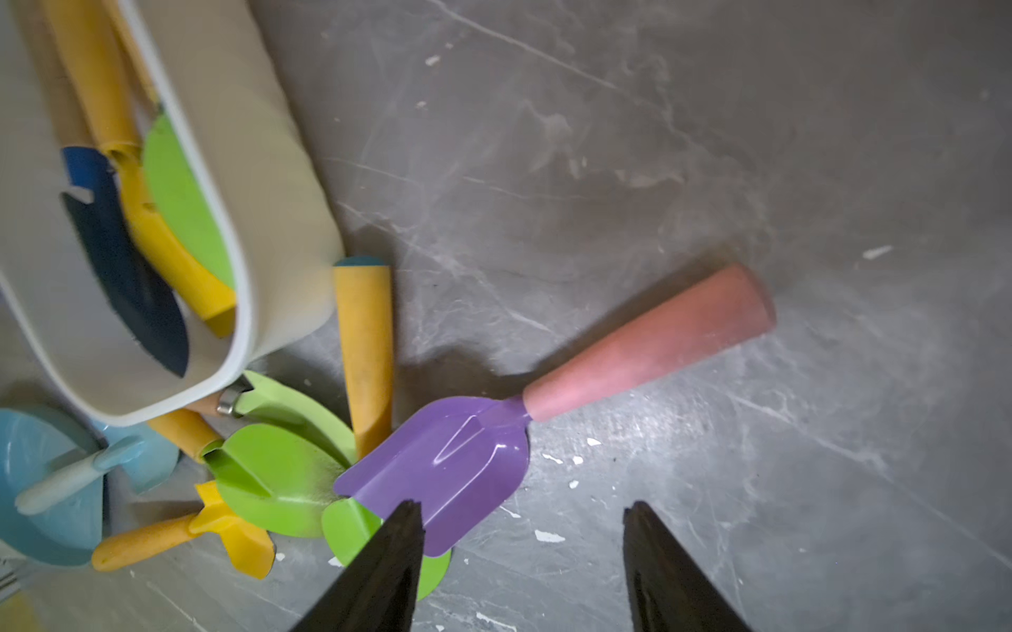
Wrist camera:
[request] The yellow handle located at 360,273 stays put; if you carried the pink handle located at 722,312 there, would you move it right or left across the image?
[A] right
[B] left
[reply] B
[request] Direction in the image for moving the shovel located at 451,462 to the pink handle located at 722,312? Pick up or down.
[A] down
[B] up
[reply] B
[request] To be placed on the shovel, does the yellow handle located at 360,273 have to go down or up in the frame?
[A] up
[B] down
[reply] B
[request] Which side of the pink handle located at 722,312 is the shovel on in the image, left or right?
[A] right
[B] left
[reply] B
